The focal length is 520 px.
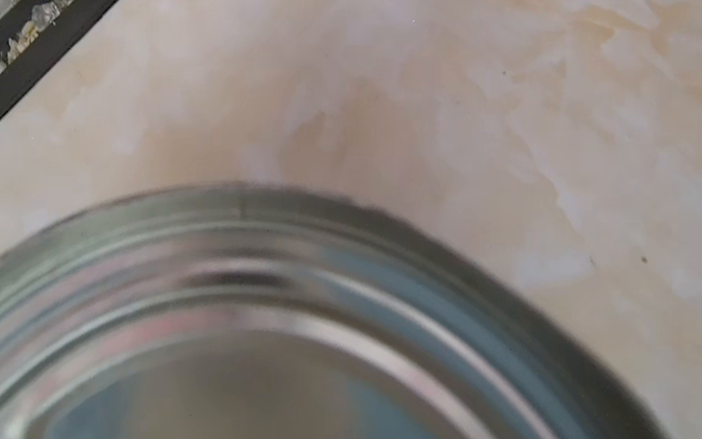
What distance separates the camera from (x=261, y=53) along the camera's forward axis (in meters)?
0.169

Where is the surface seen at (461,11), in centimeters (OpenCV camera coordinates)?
(3.7, -6.8, 18.5)

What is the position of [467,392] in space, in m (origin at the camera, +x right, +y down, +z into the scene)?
(0.029, 0.042, 0.165)

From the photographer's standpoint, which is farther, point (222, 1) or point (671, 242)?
point (671, 242)

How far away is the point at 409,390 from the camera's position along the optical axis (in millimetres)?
157

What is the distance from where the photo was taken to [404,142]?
175 millimetres

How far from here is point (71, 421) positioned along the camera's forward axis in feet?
0.442

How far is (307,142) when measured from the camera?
16.8 centimetres

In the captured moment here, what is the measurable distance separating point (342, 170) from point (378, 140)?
0.015 meters

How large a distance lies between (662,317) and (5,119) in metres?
0.208

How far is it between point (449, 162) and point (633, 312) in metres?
0.064

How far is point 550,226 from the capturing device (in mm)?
181

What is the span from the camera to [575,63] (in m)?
0.191

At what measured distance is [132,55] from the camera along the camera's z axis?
159 mm

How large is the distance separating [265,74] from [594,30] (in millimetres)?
113

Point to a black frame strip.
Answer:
(40,34)
